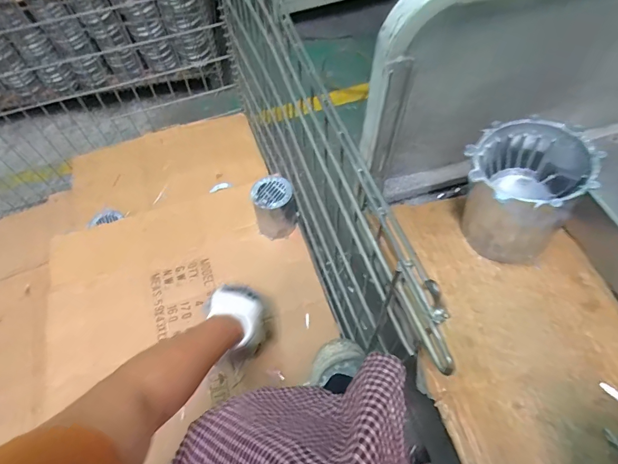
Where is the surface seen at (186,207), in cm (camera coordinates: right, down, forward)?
(-29.8, -6.0, 92.8)

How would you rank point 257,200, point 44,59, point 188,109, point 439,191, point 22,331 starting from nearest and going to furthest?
point 439,191 → point 257,200 → point 22,331 → point 44,59 → point 188,109

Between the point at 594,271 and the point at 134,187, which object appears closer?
the point at 594,271

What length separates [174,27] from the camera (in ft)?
4.53

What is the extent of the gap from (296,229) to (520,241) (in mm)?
563

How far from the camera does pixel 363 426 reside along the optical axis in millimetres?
297

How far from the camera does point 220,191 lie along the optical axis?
0.96 m

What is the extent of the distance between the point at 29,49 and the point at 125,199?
682 mm

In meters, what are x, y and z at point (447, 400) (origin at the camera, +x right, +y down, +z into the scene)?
(0.120, 0.146, 0.342)

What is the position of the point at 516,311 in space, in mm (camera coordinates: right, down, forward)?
(201, 78, 386)

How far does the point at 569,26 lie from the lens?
1.176 feet

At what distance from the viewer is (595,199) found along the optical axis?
0.39 m

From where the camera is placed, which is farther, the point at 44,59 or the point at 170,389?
the point at 44,59

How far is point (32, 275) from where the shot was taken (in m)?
1.15

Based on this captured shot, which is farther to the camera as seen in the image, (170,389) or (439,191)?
(439,191)

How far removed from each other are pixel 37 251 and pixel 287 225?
34.28 inches

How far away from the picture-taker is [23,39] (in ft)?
4.07

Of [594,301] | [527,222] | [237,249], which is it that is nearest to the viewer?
[527,222]

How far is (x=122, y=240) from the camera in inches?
34.03

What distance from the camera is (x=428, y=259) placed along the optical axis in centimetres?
41.3

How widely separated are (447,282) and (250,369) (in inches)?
18.40

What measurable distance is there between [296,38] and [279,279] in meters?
1.12

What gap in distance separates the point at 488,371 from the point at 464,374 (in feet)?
0.08
